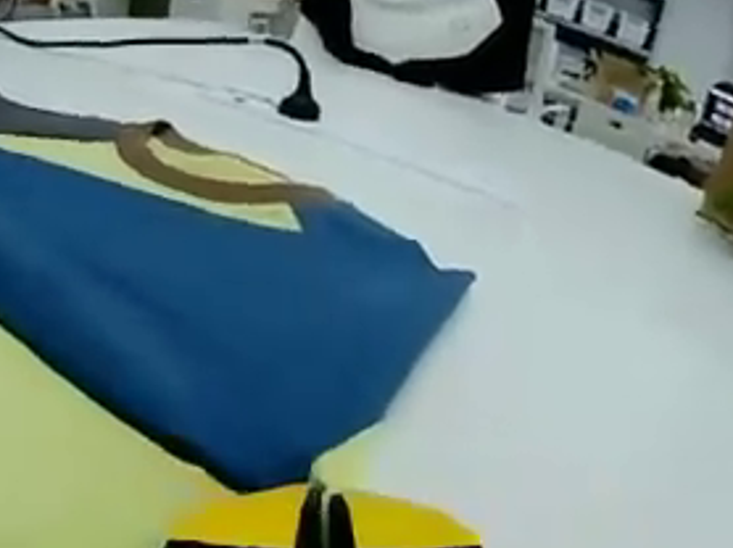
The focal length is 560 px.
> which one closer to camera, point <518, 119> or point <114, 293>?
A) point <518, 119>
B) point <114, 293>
B) point <114, 293>
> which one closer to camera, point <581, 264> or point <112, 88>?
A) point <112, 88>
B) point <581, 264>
B) point <581, 264>
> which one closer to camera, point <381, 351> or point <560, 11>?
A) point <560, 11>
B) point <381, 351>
B) point <381, 351>
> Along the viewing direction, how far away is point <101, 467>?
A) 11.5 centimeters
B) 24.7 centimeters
A) 11.5 centimeters
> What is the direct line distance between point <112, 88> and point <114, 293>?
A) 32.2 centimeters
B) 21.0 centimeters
A) 32.2 centimeters
